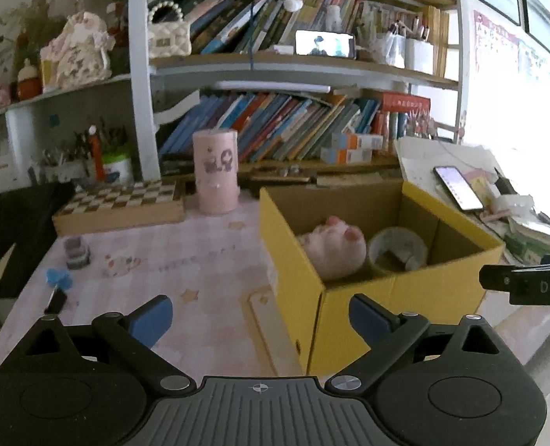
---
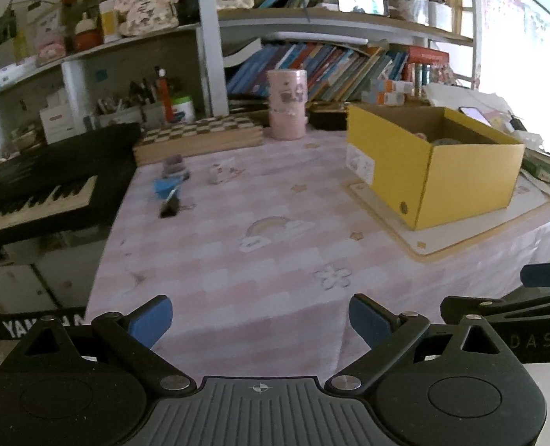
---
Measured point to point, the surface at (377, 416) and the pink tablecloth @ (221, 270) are 11 inches apart.
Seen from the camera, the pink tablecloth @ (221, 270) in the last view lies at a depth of 12 inches.
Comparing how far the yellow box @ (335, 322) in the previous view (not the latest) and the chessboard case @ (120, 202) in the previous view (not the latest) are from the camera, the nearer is the yellow box.
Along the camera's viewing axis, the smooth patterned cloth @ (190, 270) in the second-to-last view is 16 inches out.
